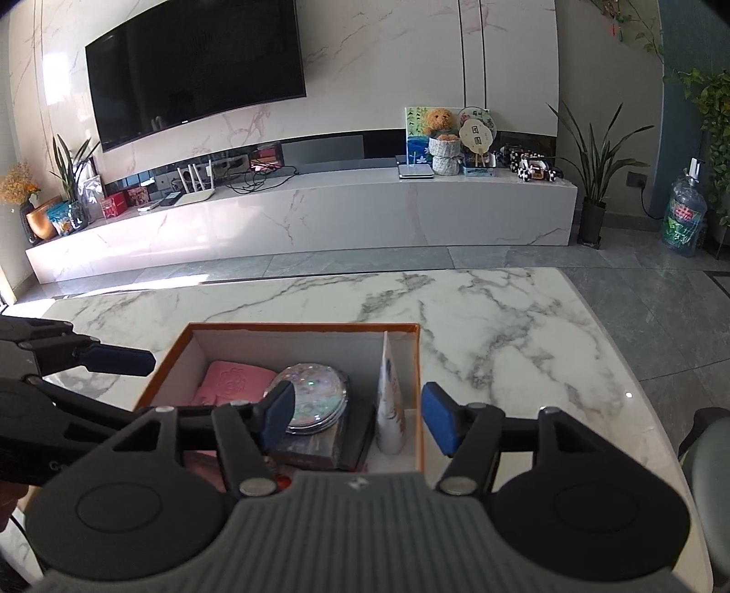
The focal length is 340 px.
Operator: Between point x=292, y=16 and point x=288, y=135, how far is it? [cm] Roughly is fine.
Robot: 59 cm
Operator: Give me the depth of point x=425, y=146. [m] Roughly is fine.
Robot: About 1.43 m from the camera.
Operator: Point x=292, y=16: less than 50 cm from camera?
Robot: no
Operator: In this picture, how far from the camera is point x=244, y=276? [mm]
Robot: Estimated at 1410 mm.
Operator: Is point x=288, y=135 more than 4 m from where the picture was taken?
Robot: no
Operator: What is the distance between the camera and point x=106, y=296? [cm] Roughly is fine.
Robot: The camera is 61 cm from point x=106, y=296.
